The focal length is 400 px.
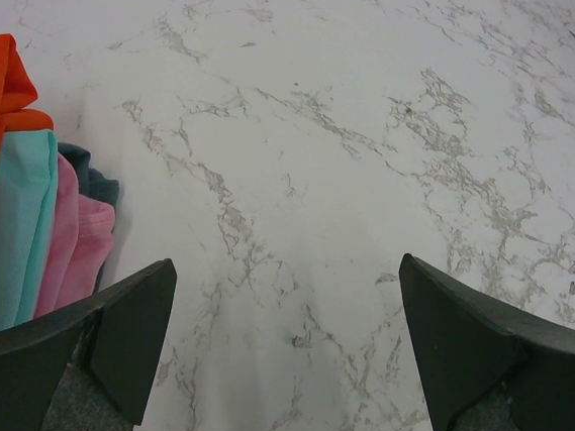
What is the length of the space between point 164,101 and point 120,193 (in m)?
0.085

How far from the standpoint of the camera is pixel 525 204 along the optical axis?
261 mm

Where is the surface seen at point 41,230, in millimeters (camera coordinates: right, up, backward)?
(-105, -7, -169)

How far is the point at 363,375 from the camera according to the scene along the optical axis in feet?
0.666

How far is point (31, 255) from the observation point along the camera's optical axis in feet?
0.531

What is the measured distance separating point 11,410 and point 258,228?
0.612ft

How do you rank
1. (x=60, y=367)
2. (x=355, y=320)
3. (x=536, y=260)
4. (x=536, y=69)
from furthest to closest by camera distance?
1. (x=536, y=69)
2. (x=536, y=260)
3. (x=355, y=320)
4. (x=60, y=367)

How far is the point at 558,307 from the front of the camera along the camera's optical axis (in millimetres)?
225

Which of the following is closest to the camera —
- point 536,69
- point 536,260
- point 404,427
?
point 404,427

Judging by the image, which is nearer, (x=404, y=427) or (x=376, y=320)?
(x=404, y=427)

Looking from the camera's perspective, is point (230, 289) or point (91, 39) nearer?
point (230, 289)

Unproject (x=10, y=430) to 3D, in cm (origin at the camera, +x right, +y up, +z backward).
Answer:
(-4.5, -3.5, -6.4)

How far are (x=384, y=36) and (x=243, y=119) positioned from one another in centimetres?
15.6

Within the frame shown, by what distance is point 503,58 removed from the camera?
1.108 ft

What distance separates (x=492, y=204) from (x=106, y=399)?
0.249m

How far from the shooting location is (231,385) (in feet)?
0.654

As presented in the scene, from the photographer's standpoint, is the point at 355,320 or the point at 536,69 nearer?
the point at 355,320

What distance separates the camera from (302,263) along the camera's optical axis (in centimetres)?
23.5

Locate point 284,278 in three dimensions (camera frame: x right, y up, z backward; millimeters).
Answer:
(-2, -36, -230)

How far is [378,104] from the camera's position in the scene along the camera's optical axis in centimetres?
30.4

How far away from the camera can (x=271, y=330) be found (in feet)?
0.702

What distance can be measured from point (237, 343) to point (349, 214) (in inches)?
4.11
